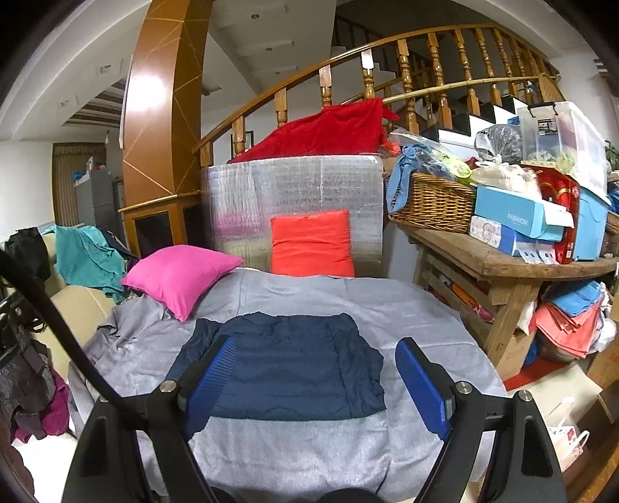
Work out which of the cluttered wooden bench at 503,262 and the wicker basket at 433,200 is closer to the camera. cluttered wooden bench
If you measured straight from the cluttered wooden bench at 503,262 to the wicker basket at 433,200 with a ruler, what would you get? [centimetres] 39.0
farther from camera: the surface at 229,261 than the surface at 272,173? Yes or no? no
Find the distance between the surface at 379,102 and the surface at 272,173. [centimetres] 71.6
